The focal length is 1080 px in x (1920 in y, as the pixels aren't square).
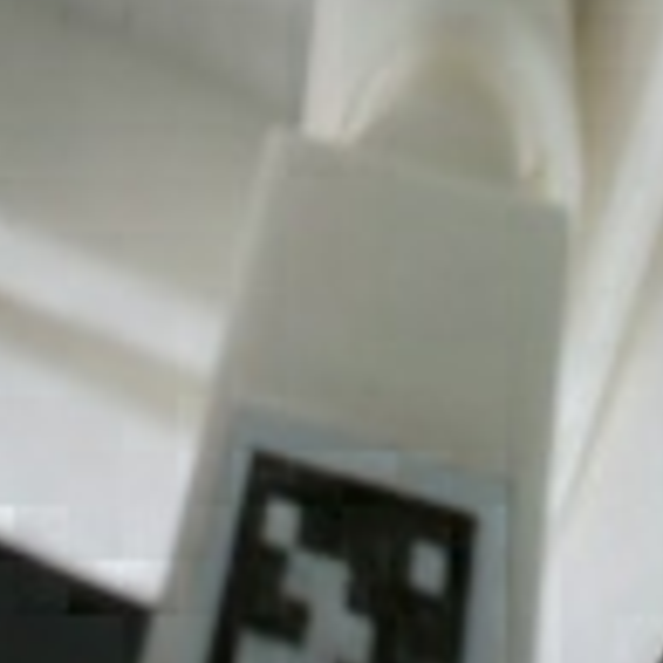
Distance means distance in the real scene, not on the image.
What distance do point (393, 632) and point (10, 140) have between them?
71mm

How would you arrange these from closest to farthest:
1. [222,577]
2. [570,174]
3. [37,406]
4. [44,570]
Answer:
[222,577] < [570,174] < [37,406] < [44,570]

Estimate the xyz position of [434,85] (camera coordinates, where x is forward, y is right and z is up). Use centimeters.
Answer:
(11.4, 1.1, 1.5)

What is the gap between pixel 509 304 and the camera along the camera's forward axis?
0.10 m

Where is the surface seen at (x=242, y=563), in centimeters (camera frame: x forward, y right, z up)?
(8.8, -0.7, -1.0)

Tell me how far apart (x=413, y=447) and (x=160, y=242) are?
0.173 ft

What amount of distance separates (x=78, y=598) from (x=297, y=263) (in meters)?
0.11

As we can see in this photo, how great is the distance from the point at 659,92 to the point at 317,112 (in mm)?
38

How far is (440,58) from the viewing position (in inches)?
4.49

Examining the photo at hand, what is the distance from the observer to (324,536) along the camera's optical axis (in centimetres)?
8.9

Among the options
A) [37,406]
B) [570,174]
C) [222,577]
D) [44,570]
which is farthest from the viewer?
[44,570]

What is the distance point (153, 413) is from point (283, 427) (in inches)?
1.97

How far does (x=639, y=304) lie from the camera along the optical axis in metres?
0.13

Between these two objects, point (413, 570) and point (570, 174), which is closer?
point (413, 570)

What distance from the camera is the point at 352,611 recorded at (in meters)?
0.09

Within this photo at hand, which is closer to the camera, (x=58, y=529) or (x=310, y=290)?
(x=310, y=290)

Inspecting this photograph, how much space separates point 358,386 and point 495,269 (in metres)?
0.01

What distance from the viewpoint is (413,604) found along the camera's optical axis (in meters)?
0.09

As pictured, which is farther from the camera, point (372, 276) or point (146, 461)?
point (146, 461)

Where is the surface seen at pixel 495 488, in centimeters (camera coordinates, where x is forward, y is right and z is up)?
(9.1, 1.4, -0.7)

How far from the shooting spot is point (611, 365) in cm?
13.3

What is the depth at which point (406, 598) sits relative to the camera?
0.09m

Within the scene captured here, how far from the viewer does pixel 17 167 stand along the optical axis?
0.13 metres
